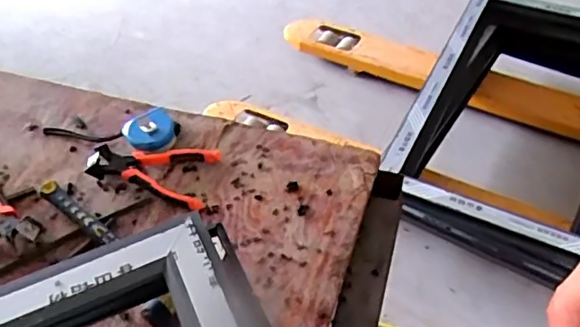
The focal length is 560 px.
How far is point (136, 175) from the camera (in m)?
0.718
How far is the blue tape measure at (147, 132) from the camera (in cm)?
77.7
